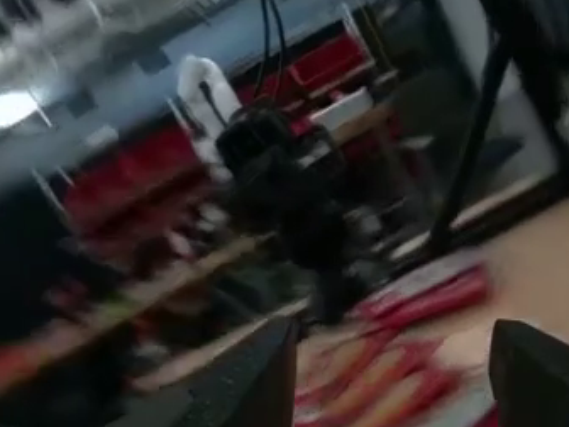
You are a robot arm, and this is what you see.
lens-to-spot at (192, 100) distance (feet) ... 9
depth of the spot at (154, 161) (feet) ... 14
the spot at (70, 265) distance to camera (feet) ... 14
